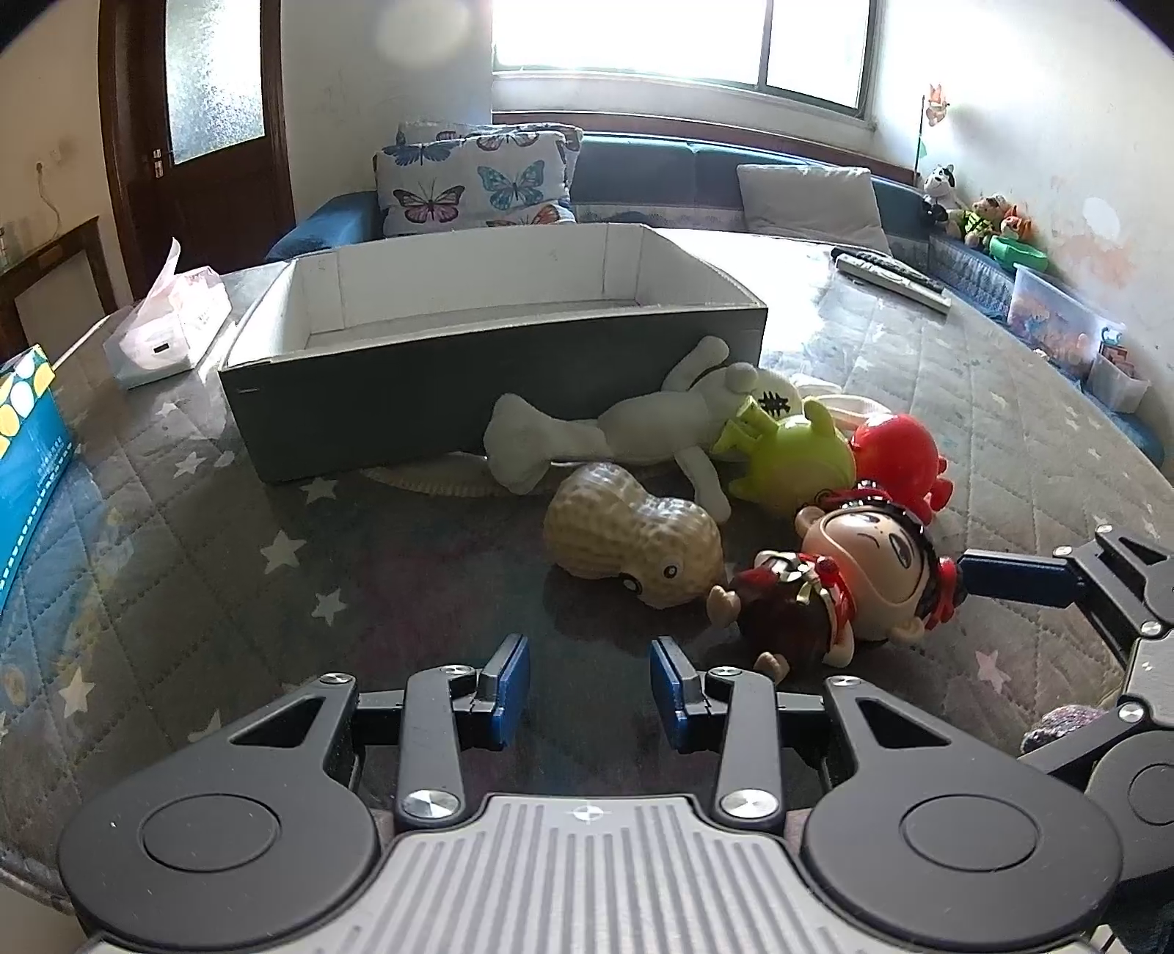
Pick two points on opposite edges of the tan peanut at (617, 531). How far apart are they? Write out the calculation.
Real size ~ 6.9 cm
Endpoints: (551, 499), (718, 581)
Apparent size = sqrt((718 - 551)**2 + (581 - 499)**2) = 186 px
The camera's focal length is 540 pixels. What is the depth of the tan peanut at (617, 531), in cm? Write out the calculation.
Distance from the camera = focal length * real size / apparent size = 540 * 6.9 / 186 = 20.0 cm
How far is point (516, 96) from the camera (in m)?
1.93
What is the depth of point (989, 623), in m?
0.21
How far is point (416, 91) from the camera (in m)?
1.43
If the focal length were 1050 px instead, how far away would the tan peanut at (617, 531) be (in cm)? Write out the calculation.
Distance from the camera = focal length * real size / apparent size = 1050 * 6.9 / 186 = 39.0 cm
